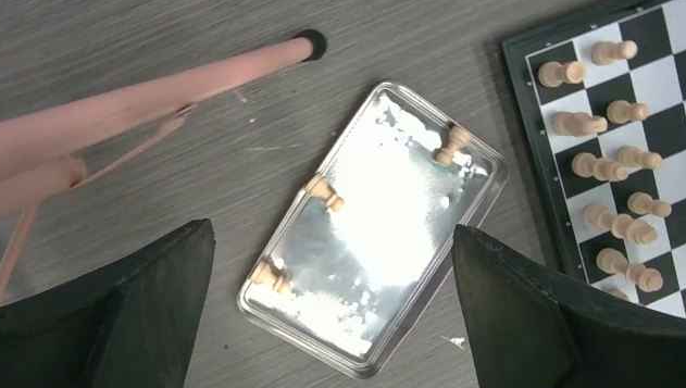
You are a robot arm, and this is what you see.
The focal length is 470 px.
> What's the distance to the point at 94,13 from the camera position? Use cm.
about 28.6 cm
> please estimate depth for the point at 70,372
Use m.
about 0.071 m
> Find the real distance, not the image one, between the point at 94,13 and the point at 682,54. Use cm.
about 40.2 cm
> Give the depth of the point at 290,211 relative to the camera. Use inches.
about 13.0 in
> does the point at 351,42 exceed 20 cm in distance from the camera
yes
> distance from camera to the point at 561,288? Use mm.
about 91 mm
